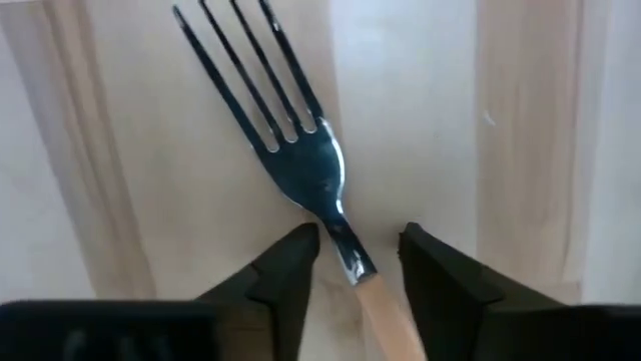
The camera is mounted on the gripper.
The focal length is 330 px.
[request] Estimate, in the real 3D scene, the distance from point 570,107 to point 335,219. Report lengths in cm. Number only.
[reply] 8
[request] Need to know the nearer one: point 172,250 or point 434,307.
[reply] point 434,307
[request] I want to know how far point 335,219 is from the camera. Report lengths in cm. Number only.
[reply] 10
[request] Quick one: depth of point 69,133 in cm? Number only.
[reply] 9
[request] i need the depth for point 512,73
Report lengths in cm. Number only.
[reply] 9
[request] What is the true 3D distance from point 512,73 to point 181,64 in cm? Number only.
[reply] 9
